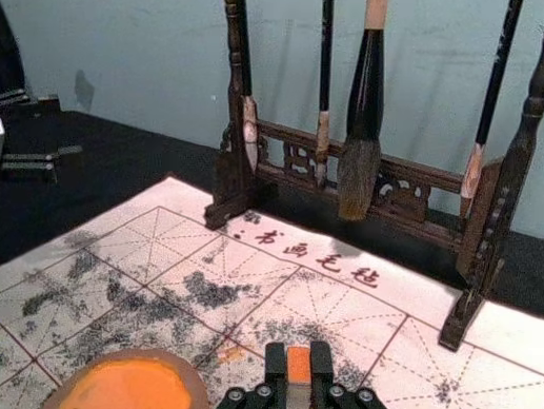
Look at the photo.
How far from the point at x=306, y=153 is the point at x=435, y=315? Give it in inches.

Straight line: 6.8 inches.

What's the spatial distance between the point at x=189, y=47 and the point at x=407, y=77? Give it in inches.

Roughly 12.0 inches in a straight line.

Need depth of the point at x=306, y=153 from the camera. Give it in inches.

Roughly 14.7 inches from the viewpoint.

